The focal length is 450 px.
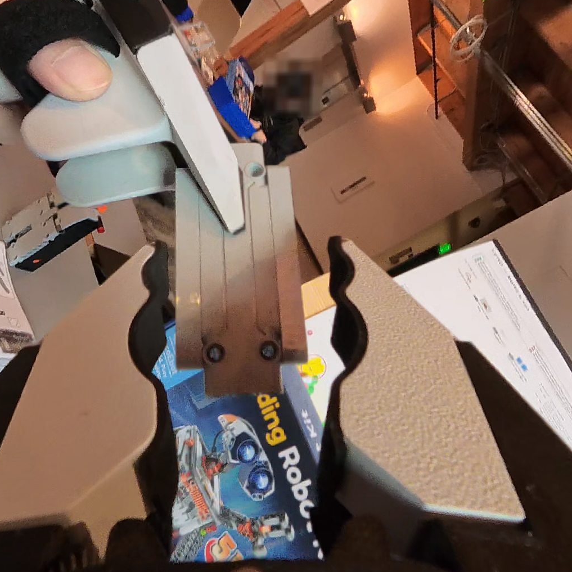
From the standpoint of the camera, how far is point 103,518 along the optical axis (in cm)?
6.4

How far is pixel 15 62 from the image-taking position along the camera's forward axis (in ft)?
0.449

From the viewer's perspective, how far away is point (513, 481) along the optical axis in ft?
0.226

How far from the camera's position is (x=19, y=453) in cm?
6.7

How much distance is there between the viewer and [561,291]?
4285 mm

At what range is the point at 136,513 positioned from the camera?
0.070 metres

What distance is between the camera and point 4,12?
13.2cm

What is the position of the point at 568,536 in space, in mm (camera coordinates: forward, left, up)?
(63, -36, -33)

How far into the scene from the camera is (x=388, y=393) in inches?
3.25

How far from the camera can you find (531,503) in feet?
0.218
